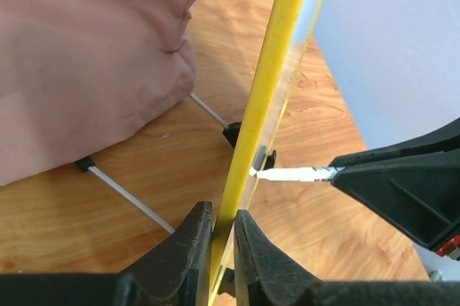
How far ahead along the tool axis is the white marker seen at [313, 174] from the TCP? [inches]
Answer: Approximately 3.2 in.
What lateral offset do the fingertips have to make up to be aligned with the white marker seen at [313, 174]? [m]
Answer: 0.058 m to the right.
